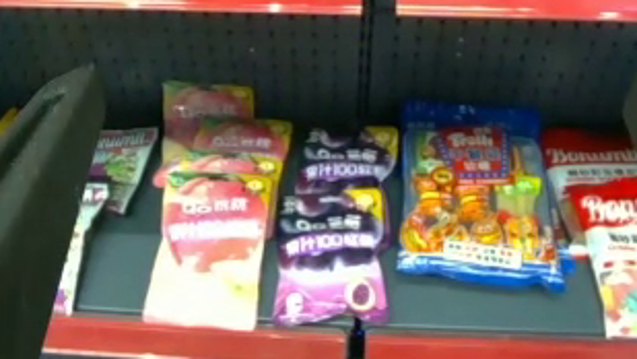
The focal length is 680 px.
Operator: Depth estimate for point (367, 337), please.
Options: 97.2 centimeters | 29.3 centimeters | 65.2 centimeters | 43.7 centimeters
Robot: 65.2 centimeters
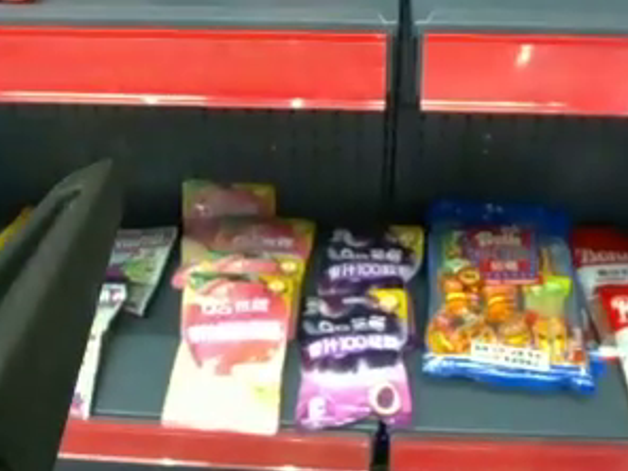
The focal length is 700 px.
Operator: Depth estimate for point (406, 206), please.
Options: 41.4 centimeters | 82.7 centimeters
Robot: 82.7 centimeters
